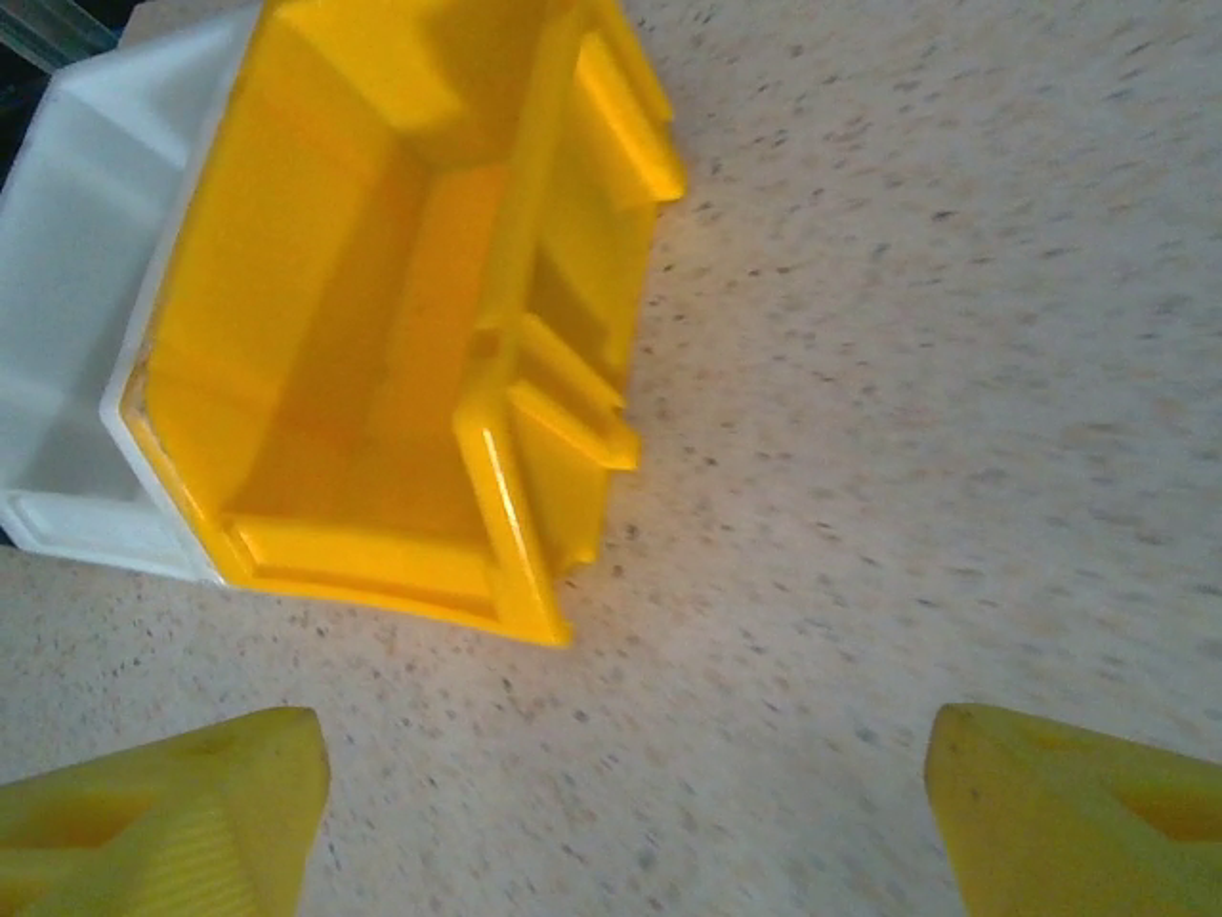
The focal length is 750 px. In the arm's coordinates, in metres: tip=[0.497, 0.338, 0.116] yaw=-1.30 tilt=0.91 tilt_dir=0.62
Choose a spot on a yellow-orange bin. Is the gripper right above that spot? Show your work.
Yellow-orange bin: pixel (382, 325)
Where the gripper would land: (796, 751)
Gap right in the picture ≈ -0.131 m
Gap up in the picture ≈ 0.145 m
Picture right, in the arm's axes = (cos(yaw), sin(yaw)) = (cos(-1.30), sin(-1.30)) = (0.267, -0.964)
Picture up, in the arm's axes = (-sin(yaw), cos(yaw)) = (0.964, 0.267)
Move = gap right · picture right + gap up · picture up = -0.131 · (0.267, -0.964) + 0.145 · (0.964, 0.267) = (0.105, 0.165) m
Target = tip + move = (0.497, 0.338) + (0.105, 0.165) = (0.602, 0.503) m
Distance to move = √(0.105² + 0.165²) = 0.196 m
Lined up (within 0.02 m)? 0.196 ≥ 0.02, so no
